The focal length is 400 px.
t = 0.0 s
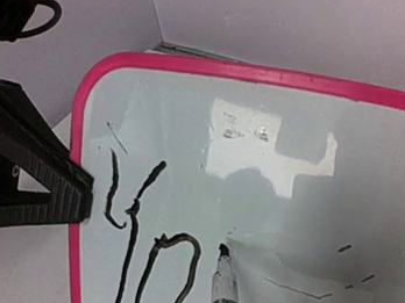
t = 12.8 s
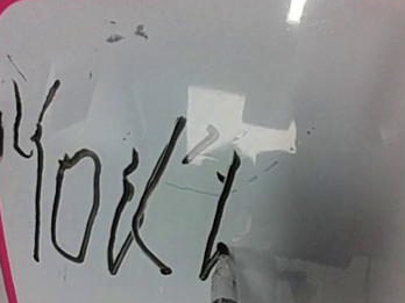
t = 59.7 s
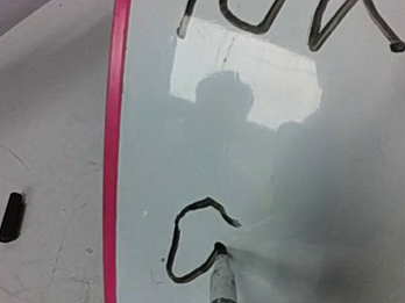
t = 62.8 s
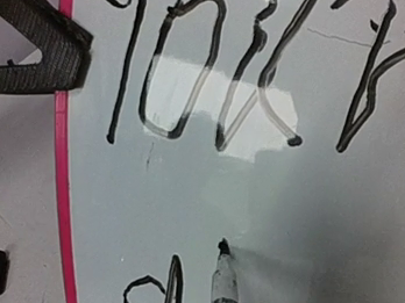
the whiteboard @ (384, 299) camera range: 0.122 m
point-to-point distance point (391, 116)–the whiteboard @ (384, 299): 0.064 m
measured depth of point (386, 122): 0.112 m
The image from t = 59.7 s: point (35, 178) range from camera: 0.319 m
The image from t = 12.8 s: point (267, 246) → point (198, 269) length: 0.028 m
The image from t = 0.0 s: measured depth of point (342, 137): 0.123 m
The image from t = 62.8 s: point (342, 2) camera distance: 0.109 m
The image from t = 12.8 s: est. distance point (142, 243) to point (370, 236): 0.082 m
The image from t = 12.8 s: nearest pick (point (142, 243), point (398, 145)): point (398, 145)
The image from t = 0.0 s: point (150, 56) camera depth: 0.146 m
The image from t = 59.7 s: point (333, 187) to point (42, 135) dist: 0.299 m
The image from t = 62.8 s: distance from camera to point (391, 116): 0.111 m
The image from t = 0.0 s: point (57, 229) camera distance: 0.448 m
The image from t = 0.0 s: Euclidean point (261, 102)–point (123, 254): 0.086 m
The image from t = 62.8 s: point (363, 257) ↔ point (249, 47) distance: 0.077 m
